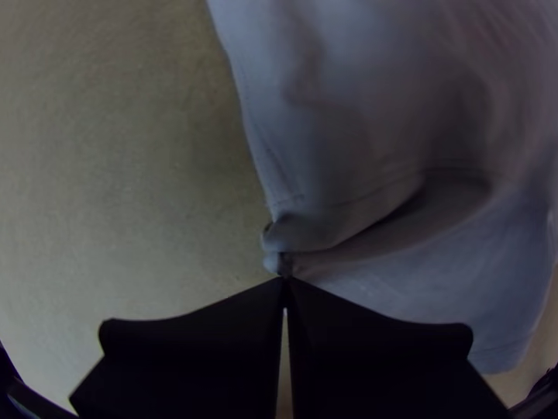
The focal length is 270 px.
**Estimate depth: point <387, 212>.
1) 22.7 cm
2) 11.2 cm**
2

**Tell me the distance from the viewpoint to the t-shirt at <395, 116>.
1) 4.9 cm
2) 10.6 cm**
2

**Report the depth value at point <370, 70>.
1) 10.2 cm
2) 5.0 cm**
1

